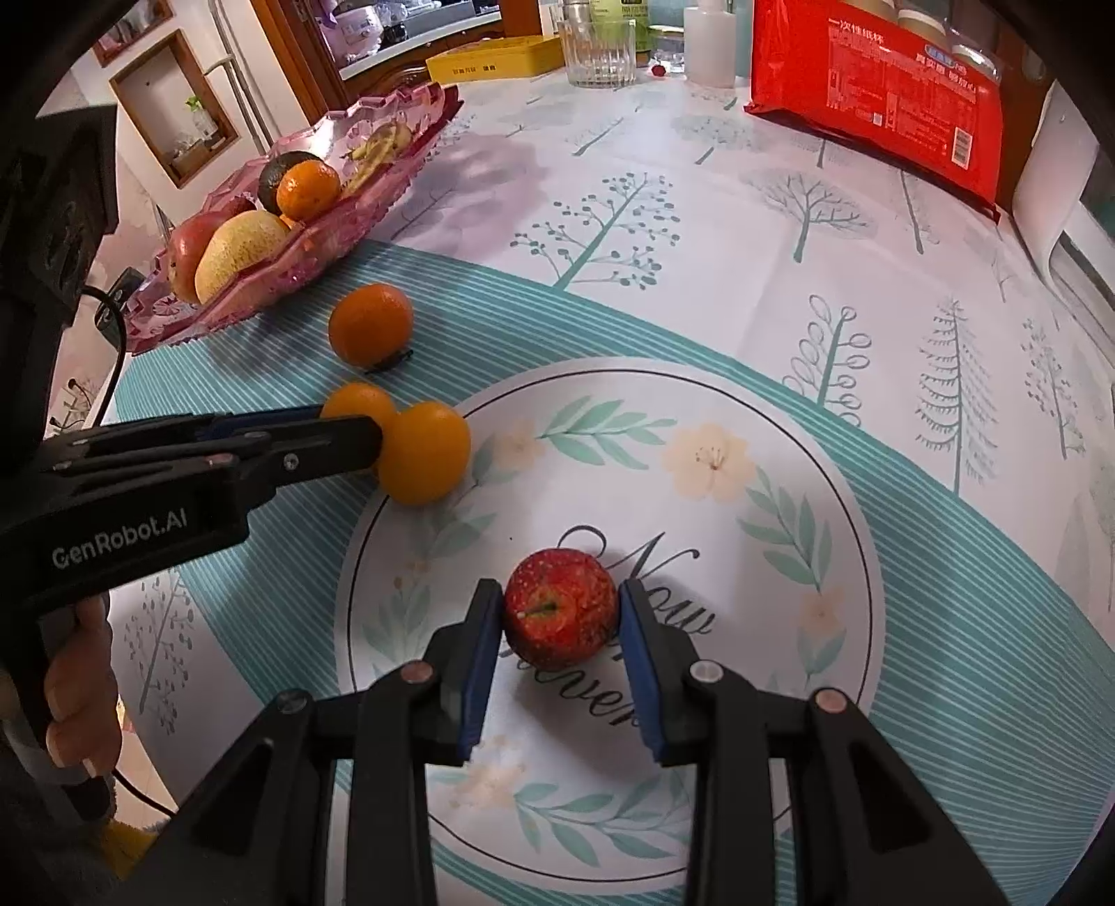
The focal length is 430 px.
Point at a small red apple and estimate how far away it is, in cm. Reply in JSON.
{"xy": [559, 599], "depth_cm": 10.4}
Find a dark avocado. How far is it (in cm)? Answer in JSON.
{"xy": [277, 168], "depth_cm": 20.4}
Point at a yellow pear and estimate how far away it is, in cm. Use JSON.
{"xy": [245, 237], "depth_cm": 15.0}
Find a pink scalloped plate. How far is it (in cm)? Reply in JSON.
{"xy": [265, 278], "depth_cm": 13.8}
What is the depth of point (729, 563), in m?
0.133
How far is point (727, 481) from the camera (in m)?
0.144
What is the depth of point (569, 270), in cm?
19.0
